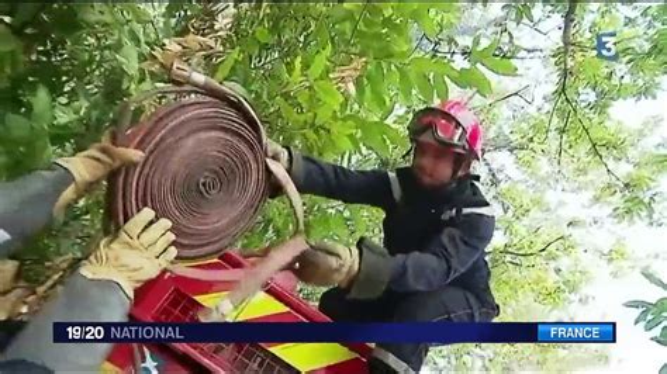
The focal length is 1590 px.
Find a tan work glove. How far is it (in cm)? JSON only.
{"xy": [132, 252], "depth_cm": 364.4}
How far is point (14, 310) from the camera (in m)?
3.658
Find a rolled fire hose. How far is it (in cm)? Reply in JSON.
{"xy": [204, 179], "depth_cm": 365.9}
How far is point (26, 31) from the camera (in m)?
3.659
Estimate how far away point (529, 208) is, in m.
3.744
